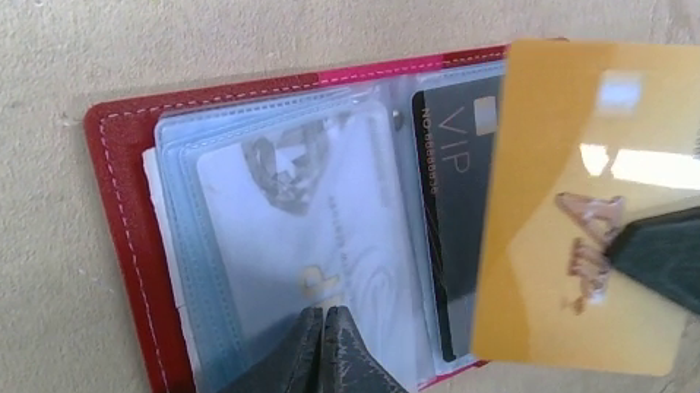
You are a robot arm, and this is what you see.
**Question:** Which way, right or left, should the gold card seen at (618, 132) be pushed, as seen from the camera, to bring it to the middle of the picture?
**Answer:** left

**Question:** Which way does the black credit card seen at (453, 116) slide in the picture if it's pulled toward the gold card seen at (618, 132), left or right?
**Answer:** right

